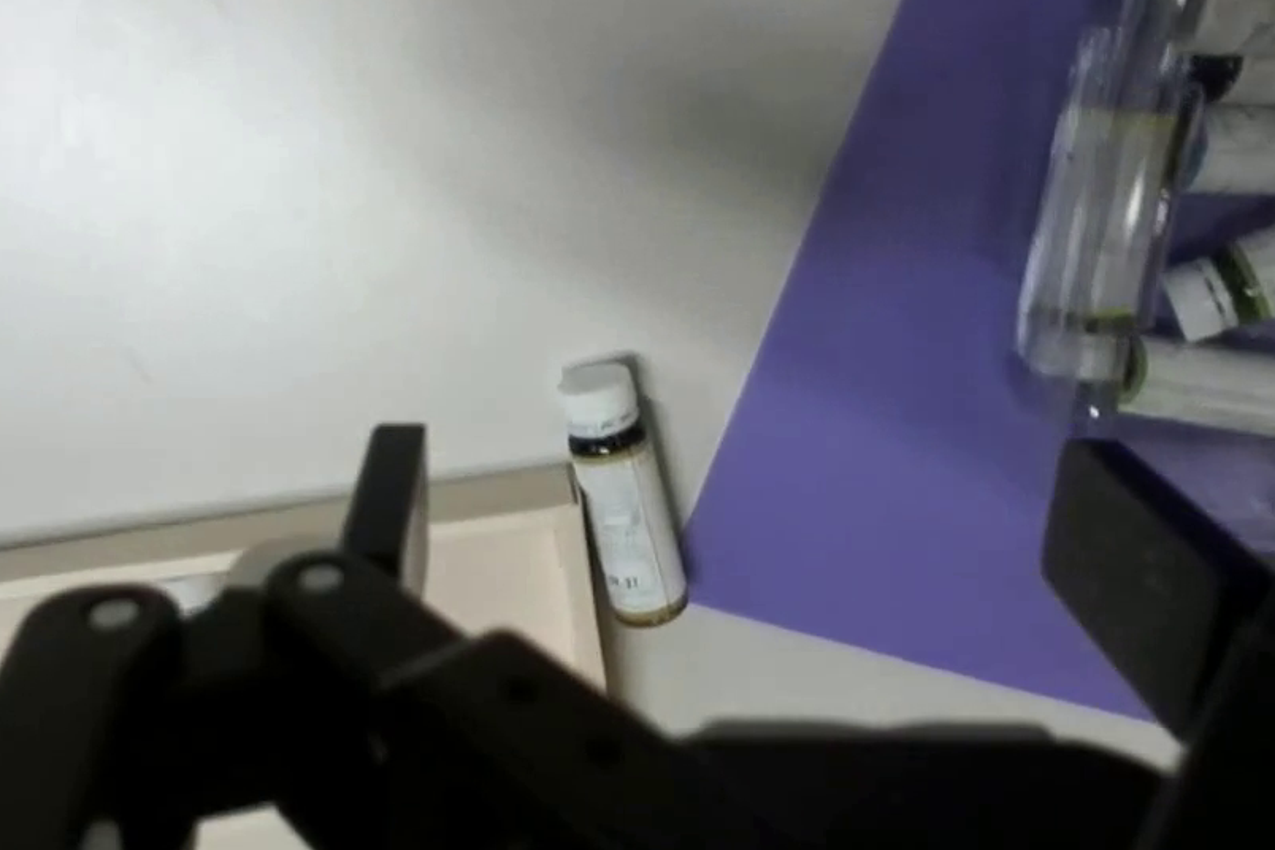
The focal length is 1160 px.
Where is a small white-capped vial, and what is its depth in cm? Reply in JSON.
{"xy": [1244, 392], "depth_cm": 33.1}
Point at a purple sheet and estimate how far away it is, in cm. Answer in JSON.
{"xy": [877, 487], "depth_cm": 36.2}
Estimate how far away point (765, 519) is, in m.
0.364
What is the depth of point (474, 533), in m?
0.354
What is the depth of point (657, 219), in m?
0.332
